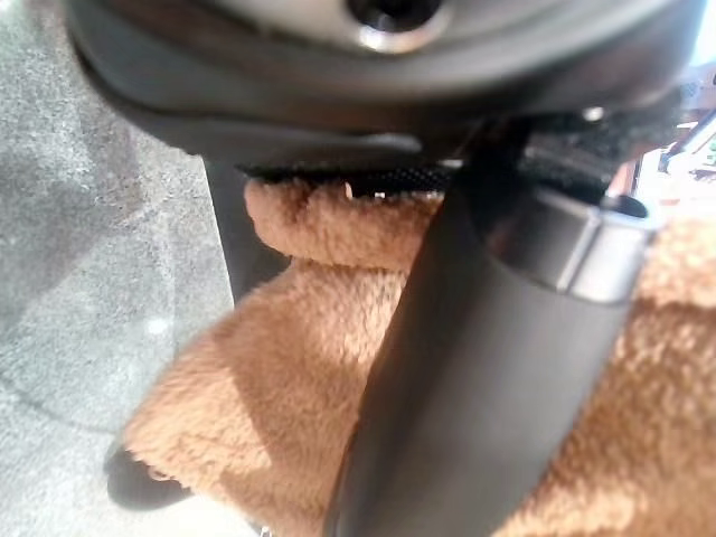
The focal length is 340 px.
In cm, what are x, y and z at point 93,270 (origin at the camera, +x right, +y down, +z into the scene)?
(-35.9, -1.2, 43.7)

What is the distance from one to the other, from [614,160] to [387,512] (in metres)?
0.082

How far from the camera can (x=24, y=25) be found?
1.241 feet

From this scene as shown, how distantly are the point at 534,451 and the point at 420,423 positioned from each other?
0.073ft

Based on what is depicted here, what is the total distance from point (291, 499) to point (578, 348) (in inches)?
3.44

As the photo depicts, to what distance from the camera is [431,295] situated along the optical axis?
6.6 centimetres

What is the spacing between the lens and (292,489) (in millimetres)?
97

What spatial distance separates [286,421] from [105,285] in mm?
489

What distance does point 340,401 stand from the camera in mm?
85

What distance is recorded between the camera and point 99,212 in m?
0.444

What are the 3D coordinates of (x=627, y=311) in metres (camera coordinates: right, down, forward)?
(0.050, 0.006, 0.067)

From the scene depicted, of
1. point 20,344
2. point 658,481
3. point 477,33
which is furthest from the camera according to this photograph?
point 20,344

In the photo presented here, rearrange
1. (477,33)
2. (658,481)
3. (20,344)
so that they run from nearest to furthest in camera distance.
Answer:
(477,33) < (658,481) < (20,344)

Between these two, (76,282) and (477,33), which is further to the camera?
(76,282)

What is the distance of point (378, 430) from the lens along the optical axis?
0.244 ft

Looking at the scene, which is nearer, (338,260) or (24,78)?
(338,260)

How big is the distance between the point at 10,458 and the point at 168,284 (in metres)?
0.257

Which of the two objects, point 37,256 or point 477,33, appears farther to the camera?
point 37,256

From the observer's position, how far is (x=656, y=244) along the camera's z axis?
7.1 centimetres

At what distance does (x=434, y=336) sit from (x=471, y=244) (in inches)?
0.75

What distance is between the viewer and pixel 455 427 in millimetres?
66

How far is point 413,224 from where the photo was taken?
0.074 m

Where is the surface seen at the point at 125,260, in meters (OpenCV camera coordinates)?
(-0.339, -0.026, 0.467)
